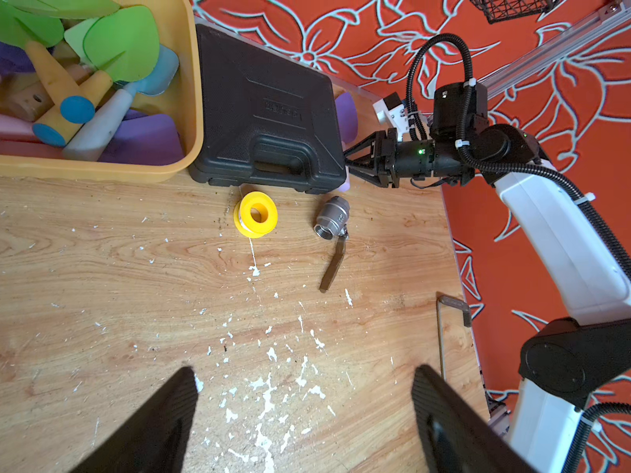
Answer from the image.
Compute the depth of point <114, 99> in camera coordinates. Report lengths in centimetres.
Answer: 28.0 centimetres
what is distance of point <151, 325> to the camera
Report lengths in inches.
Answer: 11.3 inches
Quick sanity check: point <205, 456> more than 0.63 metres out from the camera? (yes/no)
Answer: no
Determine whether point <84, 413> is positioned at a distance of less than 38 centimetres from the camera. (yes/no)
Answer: yes
